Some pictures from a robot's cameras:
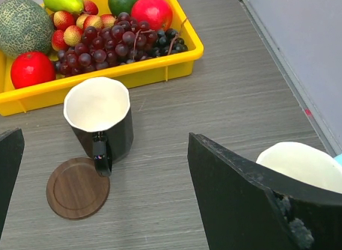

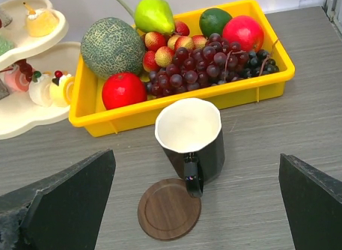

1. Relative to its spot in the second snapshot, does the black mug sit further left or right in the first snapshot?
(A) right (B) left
B
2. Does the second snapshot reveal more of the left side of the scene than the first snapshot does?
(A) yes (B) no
A
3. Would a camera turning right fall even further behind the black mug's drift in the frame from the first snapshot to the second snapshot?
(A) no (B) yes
A
